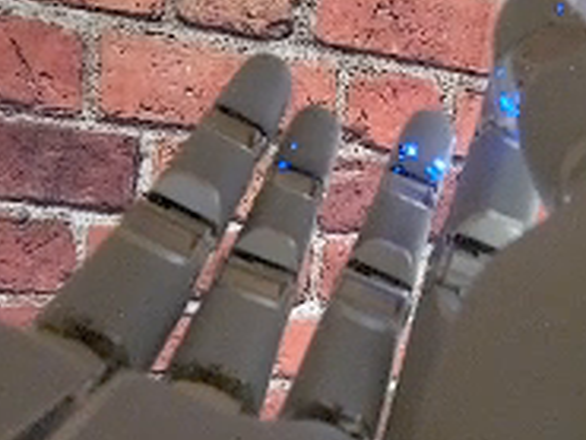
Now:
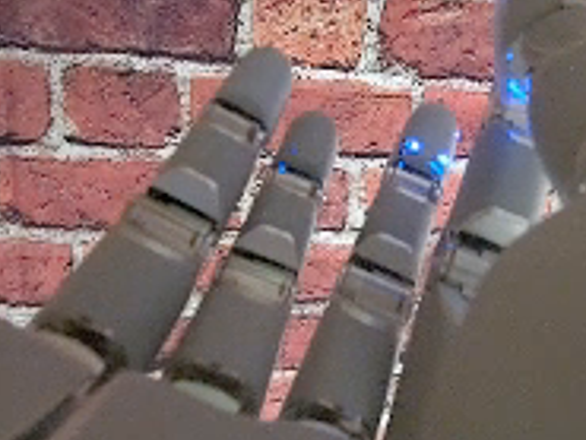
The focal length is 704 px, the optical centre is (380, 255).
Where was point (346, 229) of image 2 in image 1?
hidden
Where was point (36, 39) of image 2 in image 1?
out of view
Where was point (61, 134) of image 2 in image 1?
out of view
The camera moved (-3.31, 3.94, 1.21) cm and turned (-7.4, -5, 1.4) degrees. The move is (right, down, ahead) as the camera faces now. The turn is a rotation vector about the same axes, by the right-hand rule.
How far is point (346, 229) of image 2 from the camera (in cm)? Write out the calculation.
Same point in image 1: hidden, so can't triangulate
Depth ≈ 62.8 cm
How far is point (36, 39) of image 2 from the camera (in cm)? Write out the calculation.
Same point in image 1: out of view, so can't triangulate
Depth ≈ 51.0 cm
